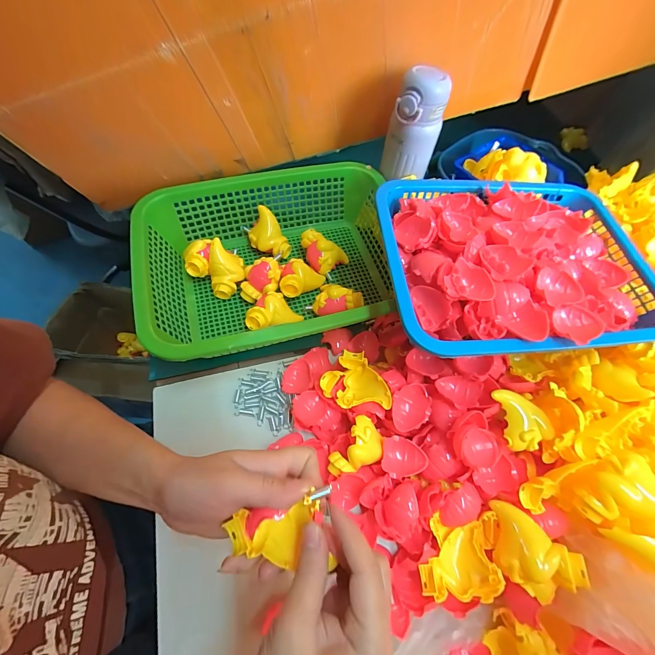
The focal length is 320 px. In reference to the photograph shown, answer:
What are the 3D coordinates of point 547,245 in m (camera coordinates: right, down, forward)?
(0.226, -0.085, 0.331)

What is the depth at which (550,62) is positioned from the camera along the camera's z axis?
42.1 cm

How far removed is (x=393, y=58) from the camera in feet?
1.320

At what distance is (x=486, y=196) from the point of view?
1.273 feet

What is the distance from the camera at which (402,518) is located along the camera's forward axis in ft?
0.988

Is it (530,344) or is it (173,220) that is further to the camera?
(173,220)

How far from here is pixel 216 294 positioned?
0.447 m

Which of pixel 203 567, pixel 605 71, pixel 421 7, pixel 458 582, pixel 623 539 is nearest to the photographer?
pixel 623 539

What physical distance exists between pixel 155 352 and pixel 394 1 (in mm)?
457

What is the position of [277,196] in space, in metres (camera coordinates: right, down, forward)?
(-0.076, -0.199, 0.490)

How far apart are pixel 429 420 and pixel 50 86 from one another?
1.895ft

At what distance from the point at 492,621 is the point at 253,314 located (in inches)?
15.31

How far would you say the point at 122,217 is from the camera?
0.889 metres

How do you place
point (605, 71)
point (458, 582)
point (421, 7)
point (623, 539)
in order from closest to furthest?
point (623, 539)
point (458, 582)
point (421, 7)
point (605, 71)

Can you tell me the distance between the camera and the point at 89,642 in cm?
25.9

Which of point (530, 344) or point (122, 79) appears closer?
point (530, 344)

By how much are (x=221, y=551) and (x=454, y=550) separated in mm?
231

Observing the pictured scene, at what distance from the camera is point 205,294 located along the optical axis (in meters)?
0.470

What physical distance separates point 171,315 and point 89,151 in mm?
271

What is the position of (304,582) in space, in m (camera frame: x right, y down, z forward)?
(-0.014, 0.160, 0.202)

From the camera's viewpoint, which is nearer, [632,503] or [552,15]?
[632,503]

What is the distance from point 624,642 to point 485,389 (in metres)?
0.203

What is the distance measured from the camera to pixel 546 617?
0.283 m
